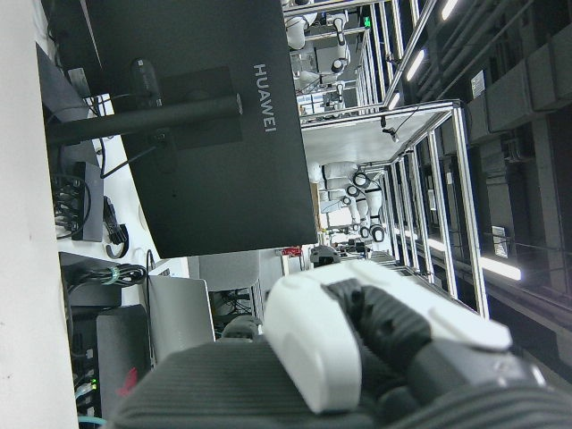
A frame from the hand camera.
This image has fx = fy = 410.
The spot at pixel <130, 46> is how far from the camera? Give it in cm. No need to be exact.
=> Approximately 69 cm
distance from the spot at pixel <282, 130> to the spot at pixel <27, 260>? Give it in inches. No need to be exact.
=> Approximately 16 in
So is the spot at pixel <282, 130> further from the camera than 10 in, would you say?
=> Yes
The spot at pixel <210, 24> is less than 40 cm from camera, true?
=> No
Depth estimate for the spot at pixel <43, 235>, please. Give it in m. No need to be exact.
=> Approximately 0.54 m
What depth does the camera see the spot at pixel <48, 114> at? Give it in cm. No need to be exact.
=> Approximately 65 cm
